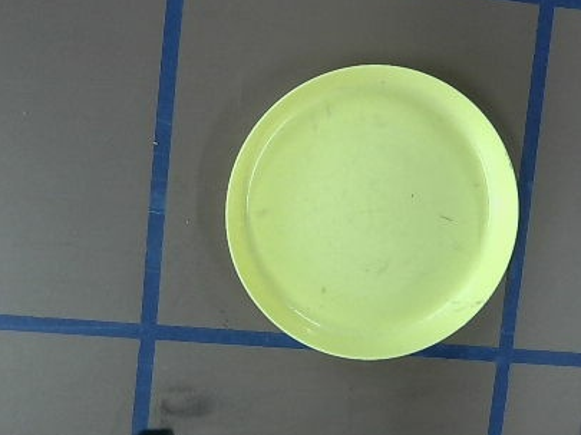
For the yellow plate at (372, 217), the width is 18.6cm.
